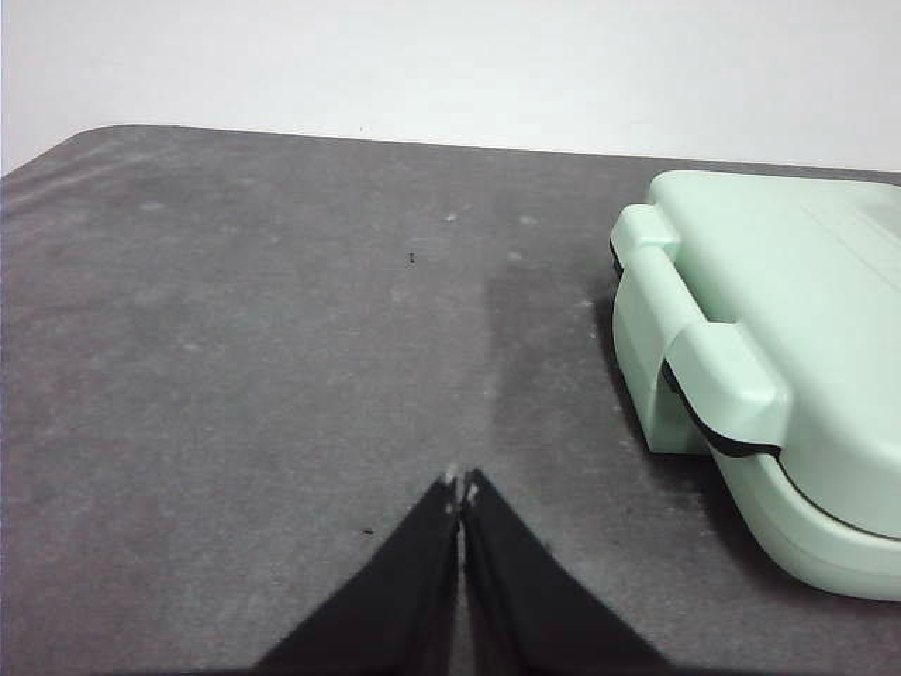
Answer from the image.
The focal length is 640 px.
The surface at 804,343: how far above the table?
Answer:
8.6 centimetres
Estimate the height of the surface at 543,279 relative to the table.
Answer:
0.0 centimetres
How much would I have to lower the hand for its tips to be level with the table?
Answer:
11.4 centimetres
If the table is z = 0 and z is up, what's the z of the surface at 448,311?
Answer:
0.0 centimetres
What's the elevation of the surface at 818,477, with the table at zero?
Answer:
6.5 centimetres
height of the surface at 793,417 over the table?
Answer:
7.4 centimetres
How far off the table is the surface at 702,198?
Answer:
8.6 centimetres
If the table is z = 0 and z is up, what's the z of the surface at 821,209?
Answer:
8.7 centimetres
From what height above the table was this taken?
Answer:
20.7 centimetres
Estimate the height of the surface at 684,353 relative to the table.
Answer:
6.8 centimetres
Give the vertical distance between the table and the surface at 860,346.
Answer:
8.6 centimetres
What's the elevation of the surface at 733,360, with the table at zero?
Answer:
7.8 centimetres
